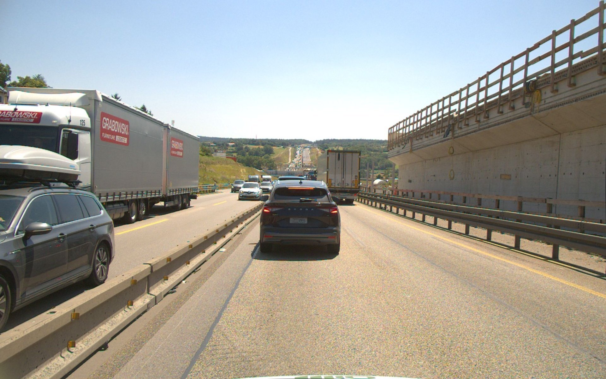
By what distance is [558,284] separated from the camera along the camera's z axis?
8224 millimetres

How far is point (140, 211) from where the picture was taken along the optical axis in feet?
65.0

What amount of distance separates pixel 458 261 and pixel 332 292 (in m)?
4.40

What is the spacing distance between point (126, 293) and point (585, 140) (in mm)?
16427

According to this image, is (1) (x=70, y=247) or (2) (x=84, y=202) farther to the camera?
(2) (x=84, y=202)

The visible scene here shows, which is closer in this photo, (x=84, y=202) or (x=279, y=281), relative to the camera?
(x=84, y=202)

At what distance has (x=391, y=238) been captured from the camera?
1490cm

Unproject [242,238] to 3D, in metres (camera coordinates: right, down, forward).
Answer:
(-1.84, 1.40, 14.33)

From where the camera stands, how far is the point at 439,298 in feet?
22.8

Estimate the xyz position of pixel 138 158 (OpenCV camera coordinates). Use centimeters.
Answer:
(-636, -101, 1916)

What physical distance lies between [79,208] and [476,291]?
593 cm

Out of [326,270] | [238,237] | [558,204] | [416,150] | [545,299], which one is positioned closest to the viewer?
[545,299]

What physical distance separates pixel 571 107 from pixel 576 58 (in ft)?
4.76

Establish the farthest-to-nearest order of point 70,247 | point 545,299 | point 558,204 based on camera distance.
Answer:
point 558,204, point 545,299, point 70,247

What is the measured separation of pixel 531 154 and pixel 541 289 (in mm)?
14761

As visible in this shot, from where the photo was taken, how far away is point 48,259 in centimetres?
611

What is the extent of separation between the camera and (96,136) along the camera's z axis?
50.0 ft

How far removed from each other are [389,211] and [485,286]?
22805 mm

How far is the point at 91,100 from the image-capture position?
50.3 feet

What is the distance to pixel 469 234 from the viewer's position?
17.0 m

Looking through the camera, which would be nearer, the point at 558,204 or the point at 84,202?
the point at 84,202

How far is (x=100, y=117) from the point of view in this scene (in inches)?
620

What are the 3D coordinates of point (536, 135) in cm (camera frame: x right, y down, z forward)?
(917, -194, 2048)
